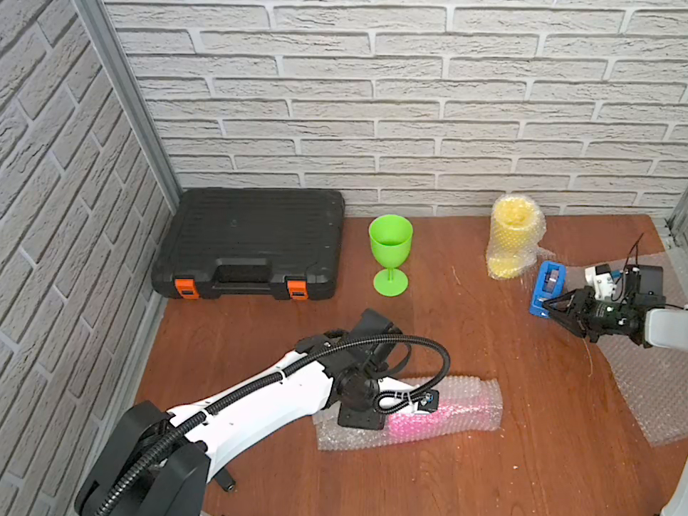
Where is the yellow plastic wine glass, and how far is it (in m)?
(514, 217), 1.053 m
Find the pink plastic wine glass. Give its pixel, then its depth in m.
(449, 415), 0.828 m
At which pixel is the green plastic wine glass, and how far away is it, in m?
(390, 236), 1.033 m
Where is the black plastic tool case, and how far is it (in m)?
(228, 241), 1.105 m
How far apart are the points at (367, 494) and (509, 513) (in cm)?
23.0
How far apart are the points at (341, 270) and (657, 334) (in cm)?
64.6
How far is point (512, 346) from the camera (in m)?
1.016
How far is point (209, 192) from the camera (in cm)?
118.5
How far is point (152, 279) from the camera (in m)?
1.042
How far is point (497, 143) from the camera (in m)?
1.112
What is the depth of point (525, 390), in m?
0.958
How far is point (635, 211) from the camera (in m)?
1.254
